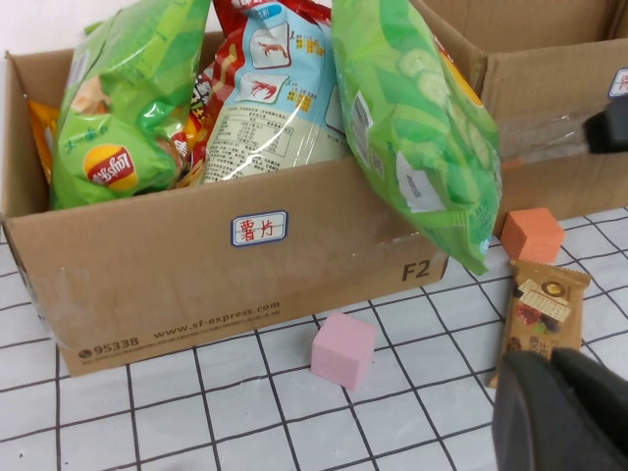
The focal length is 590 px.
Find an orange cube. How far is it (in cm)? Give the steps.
Location: (533, 235)
Edges: (529, 260), (536, 208)
Size in the image = sqrt((536 - 529)^2 + (260 - 208)^2) = 52 px
Actual size: about 4.9 cm
Distance from the camera = focal length * actual size / size in the image = 590 * 4.9 / 52 = 55.6 cm
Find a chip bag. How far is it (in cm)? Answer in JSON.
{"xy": [422, 132], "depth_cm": 31.1}
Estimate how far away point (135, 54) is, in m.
0.377
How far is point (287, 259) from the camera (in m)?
0.419
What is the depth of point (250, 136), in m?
0.400
